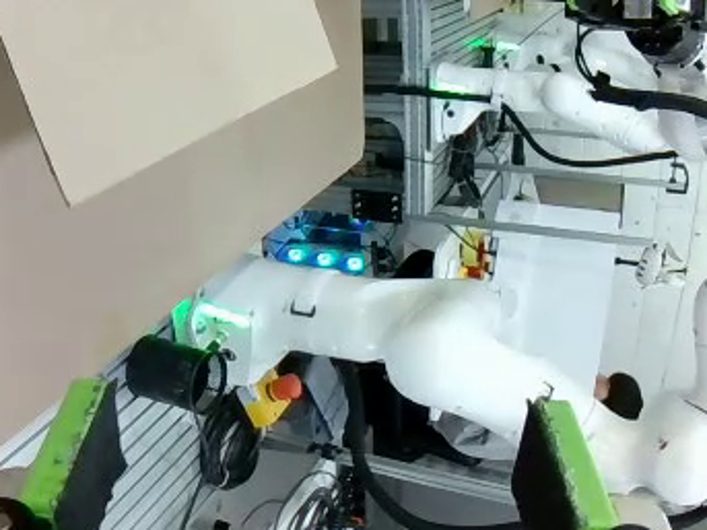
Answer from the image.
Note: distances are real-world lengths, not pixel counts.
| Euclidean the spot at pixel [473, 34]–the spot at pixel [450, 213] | 2 ft |
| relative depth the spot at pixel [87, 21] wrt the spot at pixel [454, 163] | -6 ft |
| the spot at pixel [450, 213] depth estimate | 7 ft |
